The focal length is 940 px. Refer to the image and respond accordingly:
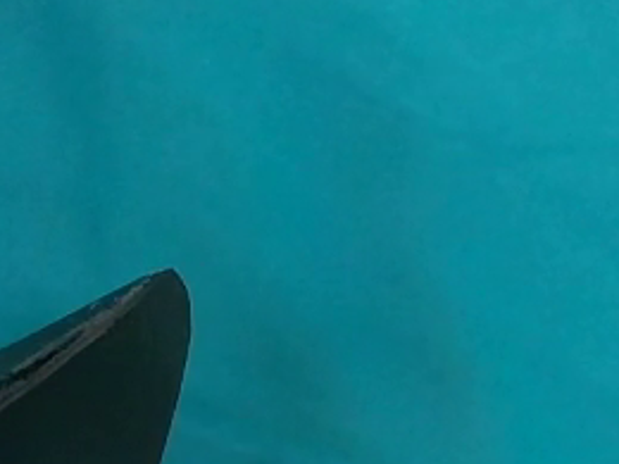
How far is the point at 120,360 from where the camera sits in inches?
5.03

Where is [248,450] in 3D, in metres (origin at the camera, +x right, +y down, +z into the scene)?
(-0.013, 0.050, 0.222)

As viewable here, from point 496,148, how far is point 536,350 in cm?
5.8

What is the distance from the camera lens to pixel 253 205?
222 millimetres

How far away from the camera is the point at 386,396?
238 millimetres

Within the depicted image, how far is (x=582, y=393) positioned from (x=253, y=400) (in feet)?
0.337

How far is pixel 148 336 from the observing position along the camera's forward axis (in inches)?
5.41

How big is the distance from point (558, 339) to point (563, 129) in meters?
0.061

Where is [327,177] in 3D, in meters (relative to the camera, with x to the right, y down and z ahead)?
(0.005, -0.013, 0.231)

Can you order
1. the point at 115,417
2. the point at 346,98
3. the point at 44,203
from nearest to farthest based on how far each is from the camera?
1. the point at 115,417
2. the point at 44,203
3. the point at 346,98

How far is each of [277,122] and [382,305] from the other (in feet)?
0.173

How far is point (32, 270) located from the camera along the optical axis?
7.92 inches

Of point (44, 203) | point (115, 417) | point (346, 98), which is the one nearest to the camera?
point (115, 417)

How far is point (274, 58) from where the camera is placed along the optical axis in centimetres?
22.4

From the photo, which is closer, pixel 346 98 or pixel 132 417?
pixel 132 417

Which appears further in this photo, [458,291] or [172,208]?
[458,291]

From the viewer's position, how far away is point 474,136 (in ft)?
0.823

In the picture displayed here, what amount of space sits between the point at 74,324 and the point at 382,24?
13.8 centimetres

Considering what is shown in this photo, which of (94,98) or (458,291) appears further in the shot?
(458,291)

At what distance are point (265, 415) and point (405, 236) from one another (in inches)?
2.21

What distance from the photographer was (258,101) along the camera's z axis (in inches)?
8.76

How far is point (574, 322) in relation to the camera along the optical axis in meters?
0.267

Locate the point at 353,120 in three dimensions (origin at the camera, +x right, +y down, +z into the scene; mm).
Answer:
(11, -28, 234)
